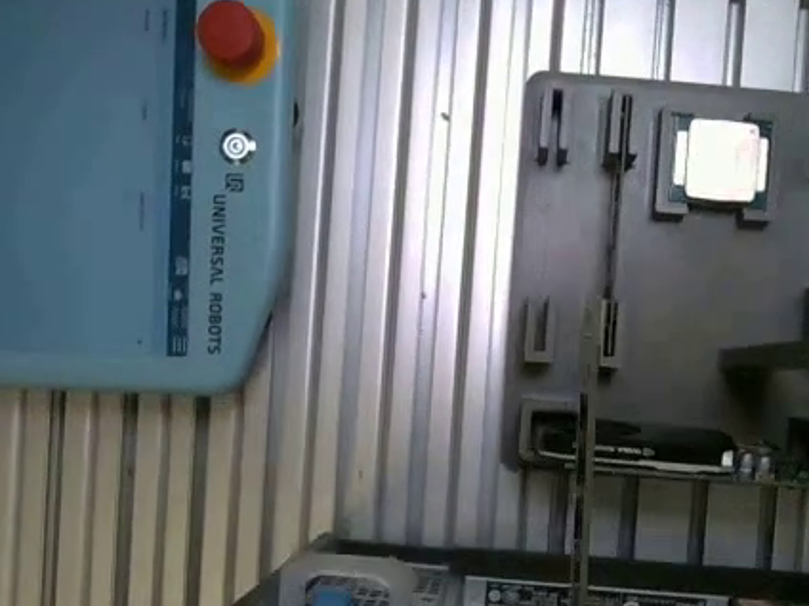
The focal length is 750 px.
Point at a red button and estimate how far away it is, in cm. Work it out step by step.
Position in the image: (228, 29)
Edges: (197, 35), (264, 35)
Apparent size = 264 - 197 = 67 px
Physical size ≈ 3.0 cm
Depth = focal length · physical size / apparent size = 750 · 3.0 / 67 = 33.6 cm
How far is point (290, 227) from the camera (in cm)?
41.1
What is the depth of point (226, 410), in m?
0.412
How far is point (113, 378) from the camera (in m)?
0.375
